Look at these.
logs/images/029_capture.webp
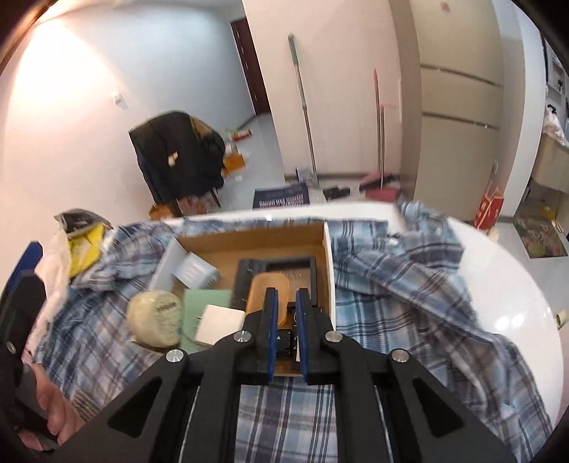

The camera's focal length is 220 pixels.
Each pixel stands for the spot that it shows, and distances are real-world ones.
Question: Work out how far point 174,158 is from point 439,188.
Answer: 1674 mm.

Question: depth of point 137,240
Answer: 372 mm.

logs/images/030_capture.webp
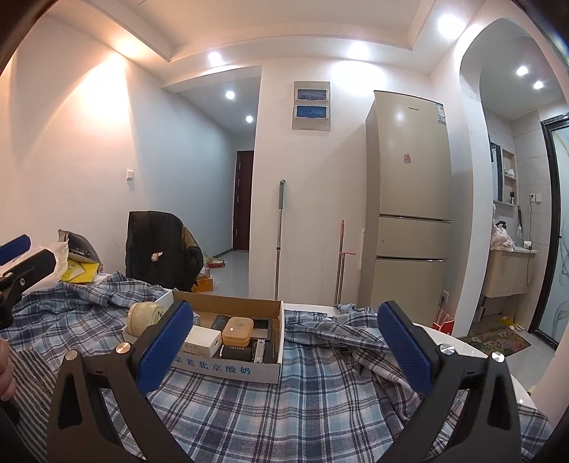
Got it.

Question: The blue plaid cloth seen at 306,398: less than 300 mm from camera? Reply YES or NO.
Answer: YES.

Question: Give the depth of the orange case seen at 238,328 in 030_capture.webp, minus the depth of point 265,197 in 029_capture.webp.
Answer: -1407 mm.

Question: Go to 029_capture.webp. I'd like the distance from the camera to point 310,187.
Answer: 1716 mm.

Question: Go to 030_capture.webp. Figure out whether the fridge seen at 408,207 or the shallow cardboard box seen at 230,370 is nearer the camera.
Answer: The shallow cardboard box.

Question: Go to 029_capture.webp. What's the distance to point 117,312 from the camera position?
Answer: 293 mm.

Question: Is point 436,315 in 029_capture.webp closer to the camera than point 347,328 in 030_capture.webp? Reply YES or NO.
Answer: YES.

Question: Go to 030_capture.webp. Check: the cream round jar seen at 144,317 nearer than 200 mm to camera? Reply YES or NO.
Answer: NO.

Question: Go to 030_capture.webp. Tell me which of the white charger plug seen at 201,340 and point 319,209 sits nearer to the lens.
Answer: The white charger plug seen at 201,340.

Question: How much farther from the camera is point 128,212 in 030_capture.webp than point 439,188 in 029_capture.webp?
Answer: 759 mm.

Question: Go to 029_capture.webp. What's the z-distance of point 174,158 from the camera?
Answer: 1259 mm.

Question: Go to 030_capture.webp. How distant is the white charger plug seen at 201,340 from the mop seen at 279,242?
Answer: 1516 mm.

